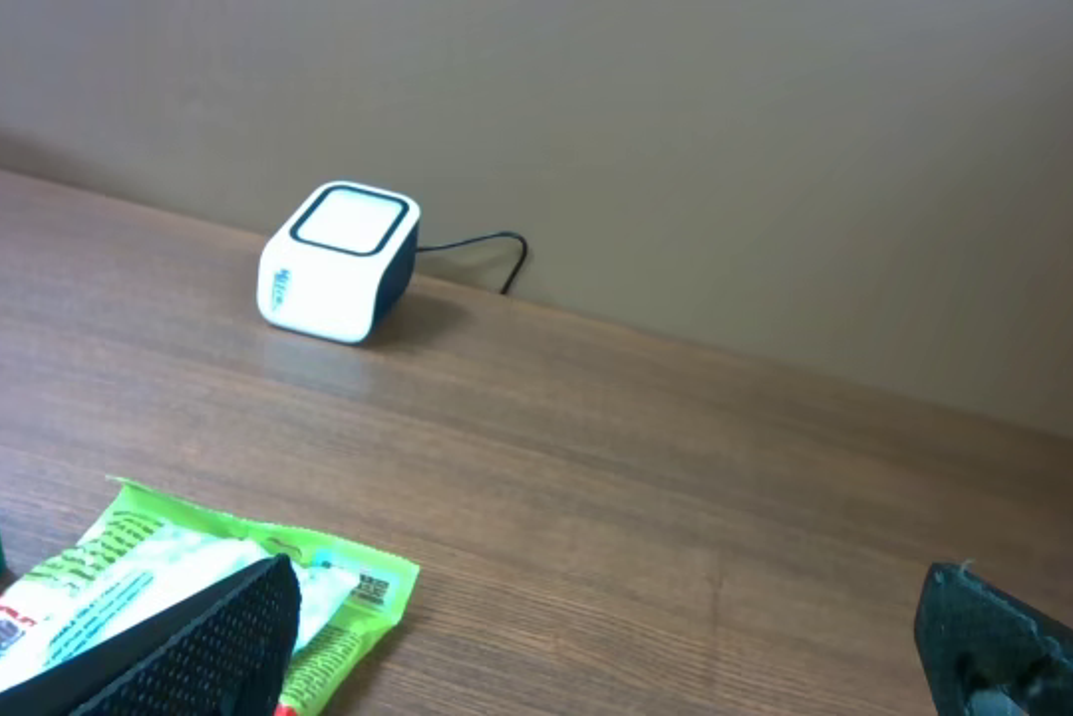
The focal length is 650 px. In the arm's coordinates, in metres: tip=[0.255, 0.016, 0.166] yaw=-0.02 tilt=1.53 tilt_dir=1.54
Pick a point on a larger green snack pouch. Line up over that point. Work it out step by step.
Larger green snack pouch: at (161, 545)
Spot straight below the gripper: below the image
Gap right in the image ≈ -0.146 m
Gap up in the image ≈ 0.117 m
Image right, in the arm's axes = (cos(yaw), sin(yaw)) = (cos(-0.02), sin(-0.02)) = (1.000, -0.020)
Image up, in the arm's axes = (-sin(yaw), cos(yaw)) = (0.020, 1.000)
Move = gap right * image right + gap up * image up = -0.146 * (1.000, -0.020) + 0.117 * (0.020, 1.000) = (-0.144, 0.120) m
Goal = tip + move = (0.255, 0.016) + (-0.144, 0.120) = (0.111, 0.136) m
Distance to move = sqrt((-0.144)^2 + 0.120^2) = 0.187 m
Lined up before moving (within 0.02 m)? 0.187 >= 0.02, so no
